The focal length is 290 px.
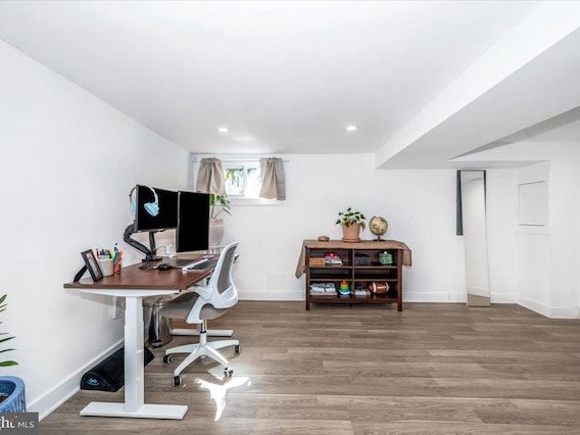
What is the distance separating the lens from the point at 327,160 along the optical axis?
13.9 ft

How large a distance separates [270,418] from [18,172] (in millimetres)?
2078

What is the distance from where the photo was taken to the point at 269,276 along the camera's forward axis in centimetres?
426

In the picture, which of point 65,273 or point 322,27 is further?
point 65,273

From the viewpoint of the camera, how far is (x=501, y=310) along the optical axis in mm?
3716

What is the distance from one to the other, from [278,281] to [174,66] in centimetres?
315

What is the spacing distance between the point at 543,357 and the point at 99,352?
380 centimetres

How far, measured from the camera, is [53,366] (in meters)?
1.90

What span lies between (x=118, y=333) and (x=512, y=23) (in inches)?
137

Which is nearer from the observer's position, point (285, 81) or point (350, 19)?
point (350, 19)

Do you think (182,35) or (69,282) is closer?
(182,35)

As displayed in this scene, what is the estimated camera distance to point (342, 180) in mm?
4240

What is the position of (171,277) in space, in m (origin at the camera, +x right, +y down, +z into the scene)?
(-0.83, 0.42, 2.01)

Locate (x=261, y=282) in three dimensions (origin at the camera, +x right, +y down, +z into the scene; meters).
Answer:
(-0.41, 0.96, 4.27)

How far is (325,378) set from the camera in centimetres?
221

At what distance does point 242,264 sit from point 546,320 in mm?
3922

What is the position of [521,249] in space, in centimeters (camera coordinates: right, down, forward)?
(320, 44, 391)

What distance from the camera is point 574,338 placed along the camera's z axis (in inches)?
113

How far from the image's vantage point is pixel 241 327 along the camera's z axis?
127 inches

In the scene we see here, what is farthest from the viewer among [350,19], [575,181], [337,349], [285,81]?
[575,181]

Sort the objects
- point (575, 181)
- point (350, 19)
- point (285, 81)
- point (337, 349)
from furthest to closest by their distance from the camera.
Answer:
point (575, 181) → point (337, 349) → point (285, 81) → point (350, 19)

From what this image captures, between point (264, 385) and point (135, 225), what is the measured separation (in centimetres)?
154

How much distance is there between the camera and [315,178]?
4.26 meters
